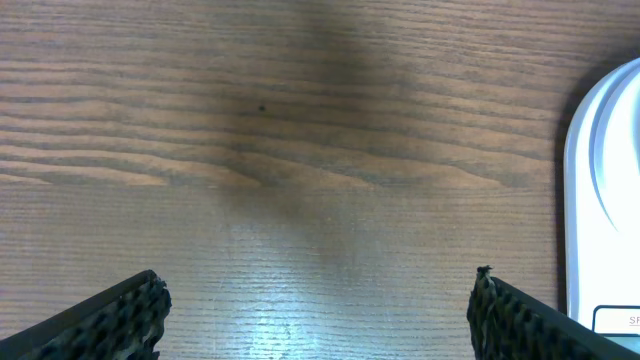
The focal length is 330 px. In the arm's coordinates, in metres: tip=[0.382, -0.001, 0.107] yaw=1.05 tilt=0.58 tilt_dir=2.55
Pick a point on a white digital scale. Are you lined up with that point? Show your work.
White digital scale: pixel (603, 138)
Spot straight below the gripper: (311, 253)
Offset right in the picture ≈ 0.173 m
Offset up in the picture ≈ 0.072 m
Picture right, in the arm's axes = (cos(yaw), sin(yaw)) = (cos(1.05), sin(1.05)) = (0.498, 0.867)
Picture up, in the arm's axes = (-sin(yaw), cos(yaw)) = (-0.867, 0.498)
Move = offset right · picture right + offset up · picture up = 0.173 · (0.498, 0.867) + 0.072 · (-0.867, 0.498) = (0.024, 0.186) m
New position = tip + move = (0.382, -0.001) + (0.024, 0.186) = (0.406, 0.185) m
Distance to move = √(0.024² + 0.186²) = 0.188 m
Lined up (within 0.02 m)? 0.188 ≥ 0.02, so no
